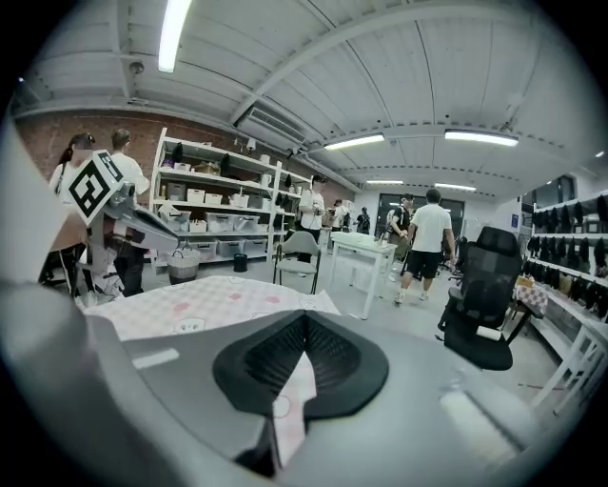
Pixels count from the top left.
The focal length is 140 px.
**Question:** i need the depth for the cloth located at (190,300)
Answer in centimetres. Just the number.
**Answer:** 32.6

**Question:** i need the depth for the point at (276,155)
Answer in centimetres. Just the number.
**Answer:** 308.5

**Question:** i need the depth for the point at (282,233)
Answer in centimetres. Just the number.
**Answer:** 294.1

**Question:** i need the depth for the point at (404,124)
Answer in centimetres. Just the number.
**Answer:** 173.0

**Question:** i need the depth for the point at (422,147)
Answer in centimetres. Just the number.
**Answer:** 216.6

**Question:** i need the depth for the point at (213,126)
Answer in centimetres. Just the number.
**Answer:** 198.1

